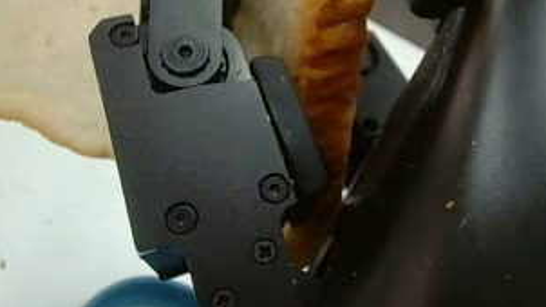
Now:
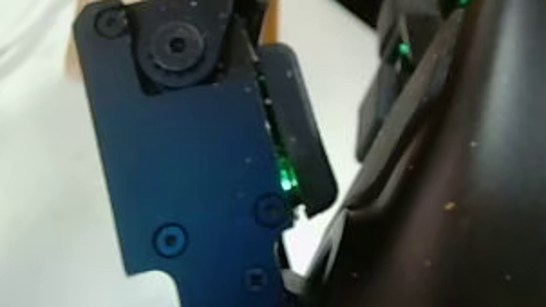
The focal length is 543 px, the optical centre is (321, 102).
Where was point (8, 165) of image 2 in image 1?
out of view
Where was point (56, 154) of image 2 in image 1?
out of view
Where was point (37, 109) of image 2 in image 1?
out of view
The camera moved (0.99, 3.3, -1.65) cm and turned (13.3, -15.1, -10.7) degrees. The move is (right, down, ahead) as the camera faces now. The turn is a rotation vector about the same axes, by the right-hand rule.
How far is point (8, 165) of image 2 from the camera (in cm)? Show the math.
In image 1: out of view, so can't triangulate
Depth by eye ≈ 22.7 cm
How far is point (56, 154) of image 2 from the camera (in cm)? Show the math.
In image 1: out of view, so can't triangulate
Depth by eye ≈ 24.2 cm
